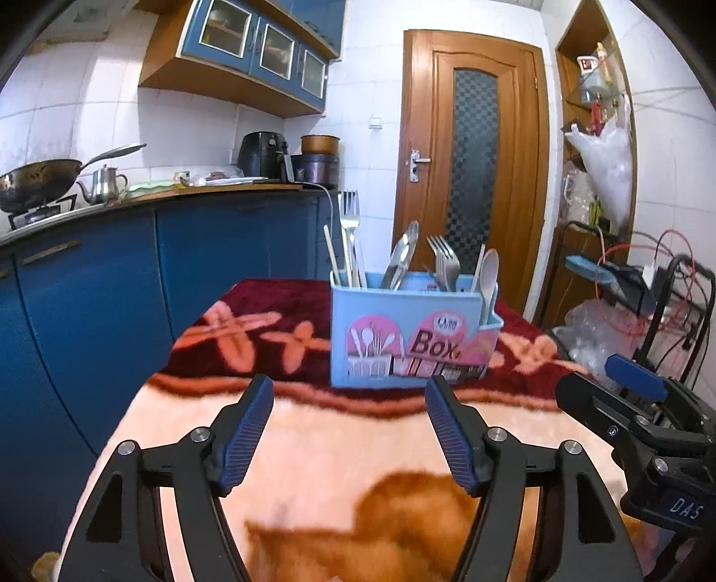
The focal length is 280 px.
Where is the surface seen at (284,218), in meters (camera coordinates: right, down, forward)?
(-0.269, -0.347, 1.034)

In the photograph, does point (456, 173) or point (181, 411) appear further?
point (456, 173)

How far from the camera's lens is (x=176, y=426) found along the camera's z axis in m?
0.193

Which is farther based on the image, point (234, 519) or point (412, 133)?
point (412, 133)

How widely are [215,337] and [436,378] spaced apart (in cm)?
30.9

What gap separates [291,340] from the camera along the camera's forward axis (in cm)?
34.9

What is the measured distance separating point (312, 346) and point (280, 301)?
0.502ft

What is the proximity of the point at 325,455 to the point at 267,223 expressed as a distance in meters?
0.909

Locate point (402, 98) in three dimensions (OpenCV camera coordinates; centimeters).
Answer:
(28.8, -117.9, 122.6)

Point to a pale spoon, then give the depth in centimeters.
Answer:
(490, 269), 28.9 centimeters

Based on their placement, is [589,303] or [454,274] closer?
[454,274]

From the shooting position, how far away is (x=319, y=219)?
1302 mm

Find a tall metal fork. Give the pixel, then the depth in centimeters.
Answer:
[348, 224], 30.4 centimeters

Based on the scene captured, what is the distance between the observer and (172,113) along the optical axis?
2.618ft

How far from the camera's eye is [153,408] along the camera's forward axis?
0.206 m

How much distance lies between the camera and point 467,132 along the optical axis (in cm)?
117.5

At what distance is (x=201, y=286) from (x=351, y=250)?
23.91 inches

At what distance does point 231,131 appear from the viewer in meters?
1.159

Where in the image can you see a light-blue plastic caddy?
(412, 338)

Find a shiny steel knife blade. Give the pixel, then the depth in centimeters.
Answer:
(403, 258), 28.6 centimeters

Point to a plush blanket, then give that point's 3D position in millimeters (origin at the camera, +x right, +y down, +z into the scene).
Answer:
(358, 448), at (5, 114, 202)

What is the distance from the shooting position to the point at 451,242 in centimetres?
143.5
